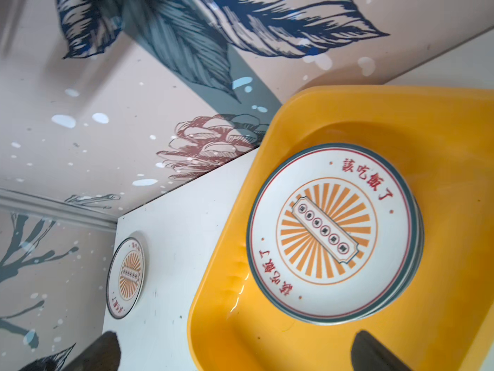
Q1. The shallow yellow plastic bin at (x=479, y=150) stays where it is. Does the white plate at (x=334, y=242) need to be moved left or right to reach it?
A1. Right.

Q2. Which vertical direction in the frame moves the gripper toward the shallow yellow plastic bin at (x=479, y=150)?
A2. Up.

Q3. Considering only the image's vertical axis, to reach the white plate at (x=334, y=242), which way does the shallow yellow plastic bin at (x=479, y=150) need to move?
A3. Down.

